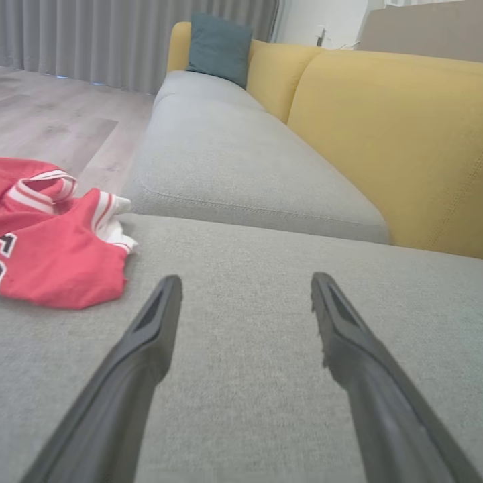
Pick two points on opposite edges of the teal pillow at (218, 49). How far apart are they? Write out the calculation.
Real size ≈ 43.7 cm
Edge pixels: (190, 40), (247, 58)
Apparent size = √((247 − 190)² + (58 − 40)²) = 60 px
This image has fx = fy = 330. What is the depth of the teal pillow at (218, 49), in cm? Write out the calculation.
Depth = focal length × real size / apparent size = 330 × 43.7 / 60 = 240.4 cm
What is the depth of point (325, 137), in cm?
114.3
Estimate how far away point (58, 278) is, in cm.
24.9
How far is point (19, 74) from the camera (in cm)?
279.4
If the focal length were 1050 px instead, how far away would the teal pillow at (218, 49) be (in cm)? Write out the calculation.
Depth = focal length × real size / apparent size = 1050 × 43.7 / 60 = 764.8 cm
